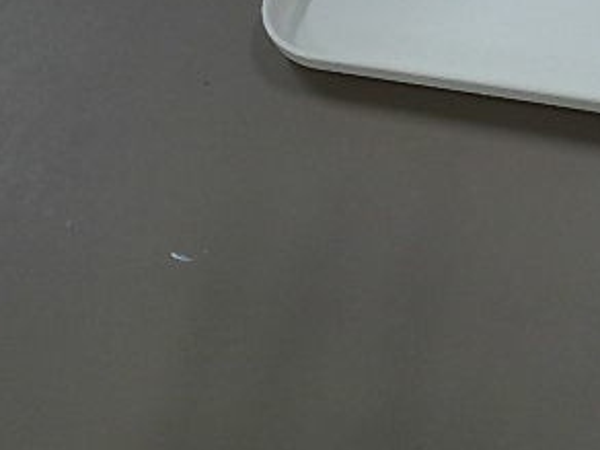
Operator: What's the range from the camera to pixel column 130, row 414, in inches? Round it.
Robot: Looks like 13 in.
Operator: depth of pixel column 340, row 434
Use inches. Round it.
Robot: 12 in, roughly.
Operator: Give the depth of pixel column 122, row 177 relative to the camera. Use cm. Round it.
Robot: It's 39 cm away.
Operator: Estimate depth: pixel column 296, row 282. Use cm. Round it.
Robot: It's about 35 cm away.
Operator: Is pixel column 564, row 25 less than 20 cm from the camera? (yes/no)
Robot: No
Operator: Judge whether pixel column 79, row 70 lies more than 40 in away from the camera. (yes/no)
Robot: No
